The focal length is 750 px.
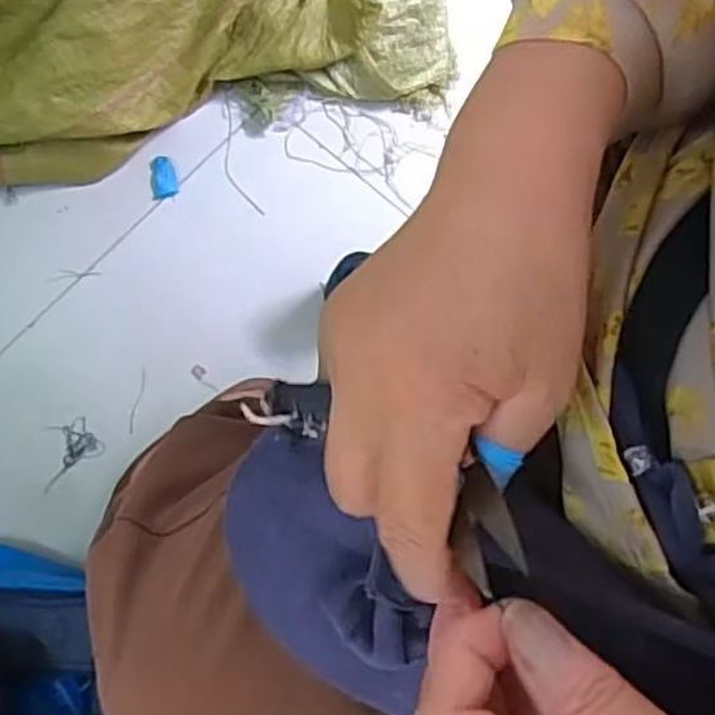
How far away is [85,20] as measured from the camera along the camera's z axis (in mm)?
748

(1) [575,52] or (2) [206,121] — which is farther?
(2) [206,121]

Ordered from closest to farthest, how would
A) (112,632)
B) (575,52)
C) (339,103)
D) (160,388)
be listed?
(575,52), (112,632), (160,388), (339,103)

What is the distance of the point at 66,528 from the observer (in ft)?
2.52

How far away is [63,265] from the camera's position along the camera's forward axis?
826mm

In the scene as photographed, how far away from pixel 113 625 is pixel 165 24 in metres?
0.70

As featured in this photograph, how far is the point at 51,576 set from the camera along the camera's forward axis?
694mm

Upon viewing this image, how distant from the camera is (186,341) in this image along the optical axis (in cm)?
82.2

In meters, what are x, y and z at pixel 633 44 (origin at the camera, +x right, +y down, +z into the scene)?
(0.094, -0.107, 0.255)

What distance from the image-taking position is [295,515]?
284 millimetres

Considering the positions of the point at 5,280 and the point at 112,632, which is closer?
the point at 112,632

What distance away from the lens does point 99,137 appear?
797 mm

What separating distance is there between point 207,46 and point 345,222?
264 mm

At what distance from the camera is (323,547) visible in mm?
285

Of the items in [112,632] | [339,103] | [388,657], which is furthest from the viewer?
[339,103]

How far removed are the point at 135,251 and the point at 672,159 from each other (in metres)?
0.64

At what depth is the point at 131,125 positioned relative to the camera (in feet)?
2.65

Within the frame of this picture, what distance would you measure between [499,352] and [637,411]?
109 mm

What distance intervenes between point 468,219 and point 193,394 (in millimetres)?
620

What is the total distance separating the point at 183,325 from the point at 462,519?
638 mm

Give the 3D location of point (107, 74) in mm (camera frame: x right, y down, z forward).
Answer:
(-277, -312, 781)

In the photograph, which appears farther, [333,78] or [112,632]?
[333,78]

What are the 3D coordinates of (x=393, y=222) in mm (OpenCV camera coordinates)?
(40, -157, 860)
